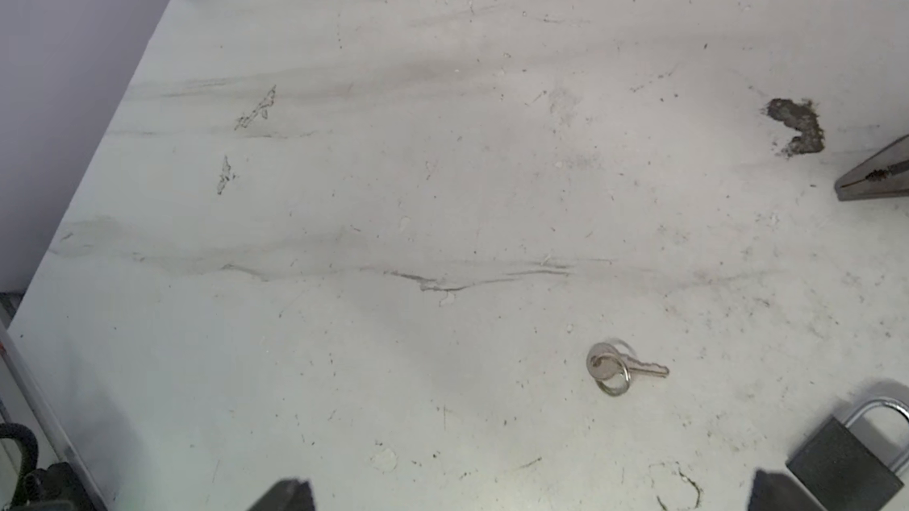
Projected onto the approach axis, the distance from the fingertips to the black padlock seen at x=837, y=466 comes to 0.086 m.
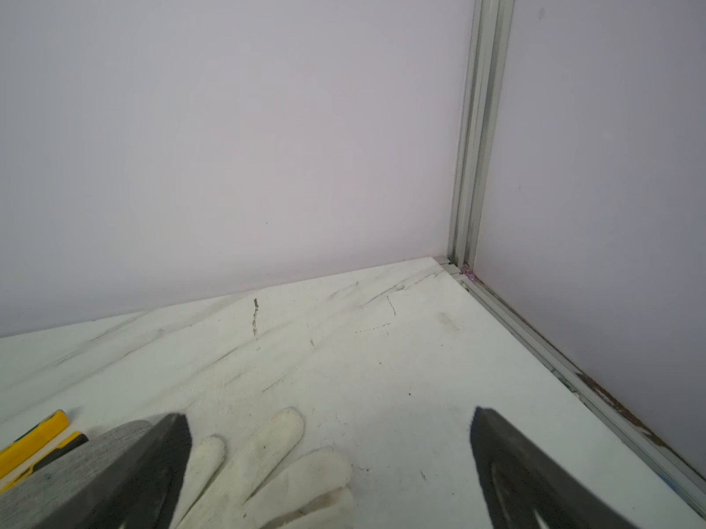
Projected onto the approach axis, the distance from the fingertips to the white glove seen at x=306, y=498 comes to 0.046 m.
